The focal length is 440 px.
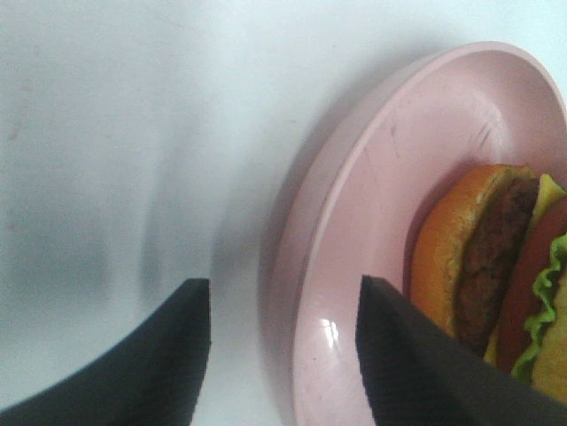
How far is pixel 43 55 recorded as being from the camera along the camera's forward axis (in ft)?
0.35

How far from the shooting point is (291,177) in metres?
0.16

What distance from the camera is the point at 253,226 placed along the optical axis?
0.15 metres

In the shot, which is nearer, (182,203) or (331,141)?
(182,203)

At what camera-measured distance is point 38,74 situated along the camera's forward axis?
0.347 feet

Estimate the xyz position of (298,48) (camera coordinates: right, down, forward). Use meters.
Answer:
(0.005, -0.051, 0.153)

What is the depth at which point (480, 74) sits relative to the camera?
20.3 cm

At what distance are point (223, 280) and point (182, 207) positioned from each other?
3.0cm

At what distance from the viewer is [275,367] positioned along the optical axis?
157mm

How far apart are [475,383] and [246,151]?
0.10 metres

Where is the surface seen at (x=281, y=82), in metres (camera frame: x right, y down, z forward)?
(-0.001, -0.038, 0.151)

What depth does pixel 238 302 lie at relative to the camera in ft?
0.50

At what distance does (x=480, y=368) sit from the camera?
7.5cm

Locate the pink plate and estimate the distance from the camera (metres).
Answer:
(372, 203), 0.190 metres

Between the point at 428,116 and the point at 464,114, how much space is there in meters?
0.03

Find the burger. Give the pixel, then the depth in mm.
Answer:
(496, 265), 177 mm

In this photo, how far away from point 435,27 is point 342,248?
10.9 cm

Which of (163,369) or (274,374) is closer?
(163,369)

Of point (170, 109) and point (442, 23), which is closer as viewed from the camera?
point (170, 109)
